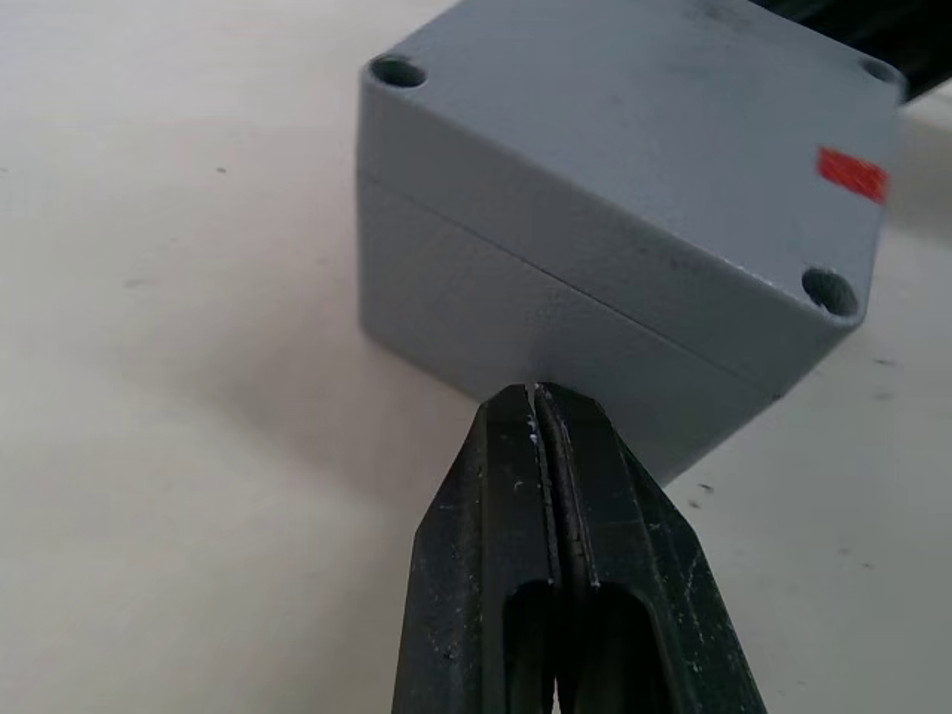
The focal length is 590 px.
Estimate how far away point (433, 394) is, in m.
0.112
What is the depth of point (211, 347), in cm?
10.9
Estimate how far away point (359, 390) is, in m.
0.110
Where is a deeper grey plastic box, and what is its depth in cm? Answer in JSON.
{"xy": [597, 204], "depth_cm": 7.0}
